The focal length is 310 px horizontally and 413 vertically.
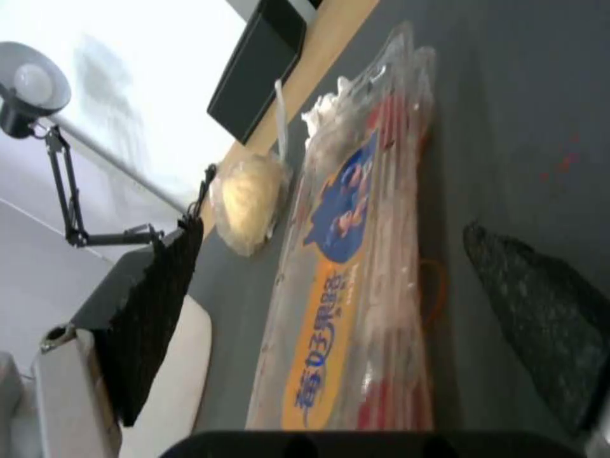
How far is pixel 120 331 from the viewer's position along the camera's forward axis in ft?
0.25

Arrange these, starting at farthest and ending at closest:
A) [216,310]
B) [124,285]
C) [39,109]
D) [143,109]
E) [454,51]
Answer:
[143,109]
[39,109]
[216,310]
[454,51]
[124,285]

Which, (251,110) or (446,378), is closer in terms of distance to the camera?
(446,378)

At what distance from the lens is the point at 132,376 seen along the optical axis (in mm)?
80

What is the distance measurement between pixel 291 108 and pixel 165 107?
47.2 cm

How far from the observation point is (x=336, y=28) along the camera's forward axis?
45.4cm

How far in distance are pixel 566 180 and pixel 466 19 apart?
5.31 inches

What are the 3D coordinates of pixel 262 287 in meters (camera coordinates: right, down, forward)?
(-0.045, 0.045, 0.321)

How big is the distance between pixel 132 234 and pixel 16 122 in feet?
0.94

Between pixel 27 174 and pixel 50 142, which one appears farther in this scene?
pixel 27 174

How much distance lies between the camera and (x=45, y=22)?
709 millimetres

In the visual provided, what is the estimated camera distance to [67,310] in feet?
3.41

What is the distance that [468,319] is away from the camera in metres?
0.14

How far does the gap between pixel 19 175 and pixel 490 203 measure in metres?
1.29

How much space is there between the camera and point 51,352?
0.224 ft

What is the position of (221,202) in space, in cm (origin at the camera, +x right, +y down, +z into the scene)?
(-9.3, -2.2, 34.2)

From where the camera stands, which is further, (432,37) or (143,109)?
(143,109)

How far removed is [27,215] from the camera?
3.537 ft

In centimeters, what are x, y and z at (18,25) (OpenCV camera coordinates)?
(-67.6, -35.7, 72.5)

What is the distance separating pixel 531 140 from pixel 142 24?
76.8 cm

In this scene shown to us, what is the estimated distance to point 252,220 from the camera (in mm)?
322

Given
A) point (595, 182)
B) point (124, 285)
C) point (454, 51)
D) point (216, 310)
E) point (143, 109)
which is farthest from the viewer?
point (143, 109)

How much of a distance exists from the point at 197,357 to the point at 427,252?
9.91 inches
